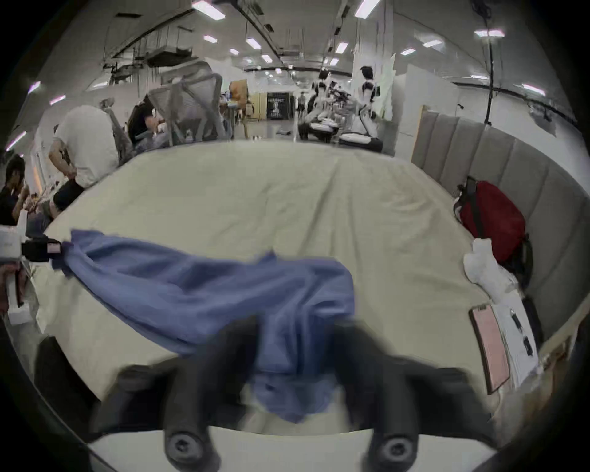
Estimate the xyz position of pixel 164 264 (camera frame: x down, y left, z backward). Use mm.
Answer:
(38, 175, -190)

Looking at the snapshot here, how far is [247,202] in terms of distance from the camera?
1.204ft

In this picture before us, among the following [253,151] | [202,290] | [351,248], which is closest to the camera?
[202,290]

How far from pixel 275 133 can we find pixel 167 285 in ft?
14.483

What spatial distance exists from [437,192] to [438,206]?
14.2 centimetres

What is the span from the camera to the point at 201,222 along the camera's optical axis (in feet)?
1.011

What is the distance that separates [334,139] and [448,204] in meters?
3.277

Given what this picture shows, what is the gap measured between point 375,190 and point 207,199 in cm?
44.4

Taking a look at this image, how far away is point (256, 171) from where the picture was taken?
512 millimetres

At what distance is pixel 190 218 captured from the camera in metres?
0.318

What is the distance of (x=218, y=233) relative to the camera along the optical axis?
290mm

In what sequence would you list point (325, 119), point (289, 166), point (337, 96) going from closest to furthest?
point (289, 166) < point (337, 96) < point (325, 119)

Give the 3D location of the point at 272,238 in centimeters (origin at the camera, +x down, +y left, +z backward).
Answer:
(0.4, 3.7, -28.8)

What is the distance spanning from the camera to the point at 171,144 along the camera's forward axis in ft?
3.271

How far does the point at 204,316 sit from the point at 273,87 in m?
7.446

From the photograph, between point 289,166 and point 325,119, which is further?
point 325,119

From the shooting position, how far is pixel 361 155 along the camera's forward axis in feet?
2.491

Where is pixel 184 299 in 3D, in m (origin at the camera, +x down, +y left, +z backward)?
(0.066, 0.115, -0.152)

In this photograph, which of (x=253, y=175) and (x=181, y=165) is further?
(x=181, y=165)

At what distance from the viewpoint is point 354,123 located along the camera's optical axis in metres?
2.797

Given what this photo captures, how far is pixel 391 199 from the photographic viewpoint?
42.2 centimetres

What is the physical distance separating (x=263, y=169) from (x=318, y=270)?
42.8 centimetres

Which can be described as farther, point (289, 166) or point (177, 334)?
point (289, 166)
